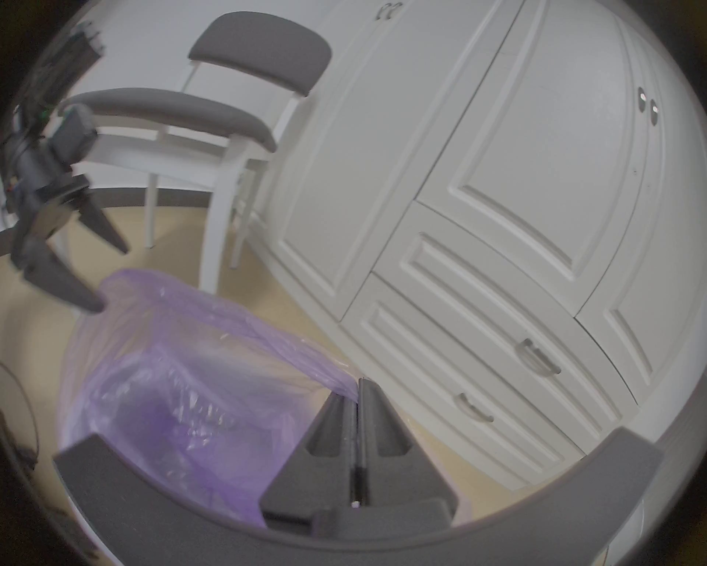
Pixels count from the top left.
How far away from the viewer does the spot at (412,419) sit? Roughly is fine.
441 mm, roughly.
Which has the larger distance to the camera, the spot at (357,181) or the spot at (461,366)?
the spot at (357,181)
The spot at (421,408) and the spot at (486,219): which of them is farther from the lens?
The spot at (421,408).
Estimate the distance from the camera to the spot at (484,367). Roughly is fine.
Somewhere near 328 mm.
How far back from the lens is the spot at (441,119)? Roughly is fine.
Its depth is about 302 mm.
